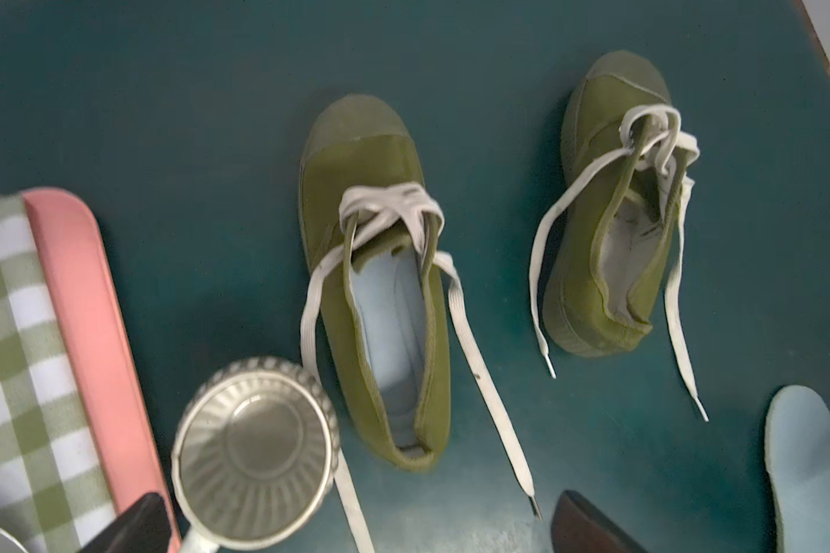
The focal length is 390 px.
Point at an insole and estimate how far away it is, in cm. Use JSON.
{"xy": [384, 287], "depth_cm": 30.1}
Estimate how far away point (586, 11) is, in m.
0.401
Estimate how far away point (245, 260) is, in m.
0.307
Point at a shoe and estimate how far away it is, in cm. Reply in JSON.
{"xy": [630, 155], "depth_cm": 27.6}
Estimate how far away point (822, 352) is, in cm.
37.7
